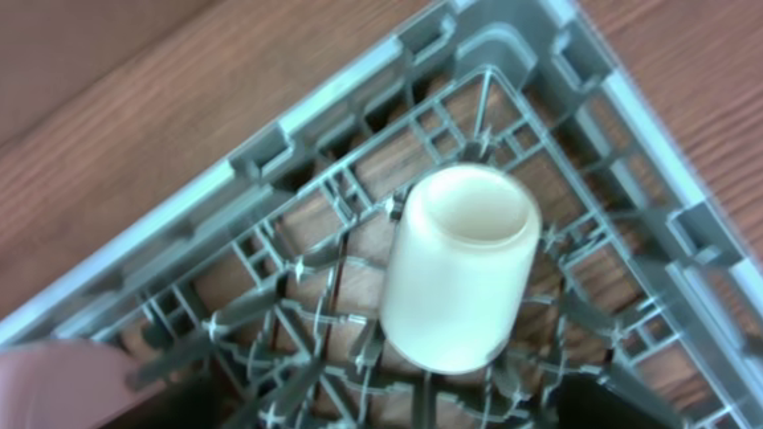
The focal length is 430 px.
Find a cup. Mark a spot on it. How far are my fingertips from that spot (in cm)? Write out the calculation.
Where the fingertips would meet: at (384, 394), depth ≈ 9.5 cm
Cup: at (458, 272), depth ≈ 17.4 cm
Ahead = object depth − fingertip depth = 17.4 − 9.5 = 7.9 cm
Right of the fingertips ≈ 3.0 cm
Down from the fingertips ≈ -2.1 cm
Straight-line distance = √(ahead² + right² + down²) = √(7.9² + 3.0² + (-2.1)²) = 8.7 cm
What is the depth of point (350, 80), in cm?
19.2
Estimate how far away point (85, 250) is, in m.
0.318
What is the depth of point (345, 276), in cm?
29.3
